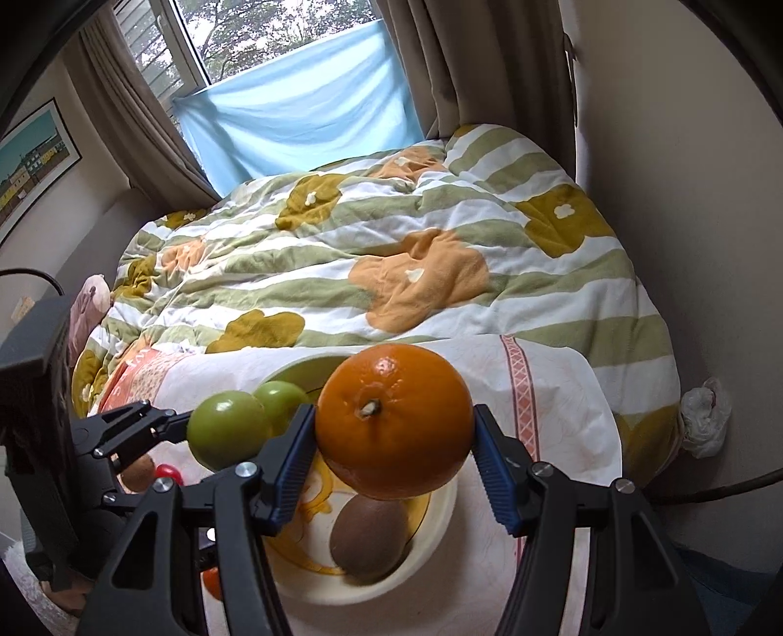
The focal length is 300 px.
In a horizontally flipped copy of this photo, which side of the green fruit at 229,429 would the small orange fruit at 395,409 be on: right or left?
Left
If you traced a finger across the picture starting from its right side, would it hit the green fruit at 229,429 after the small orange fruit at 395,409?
Yes
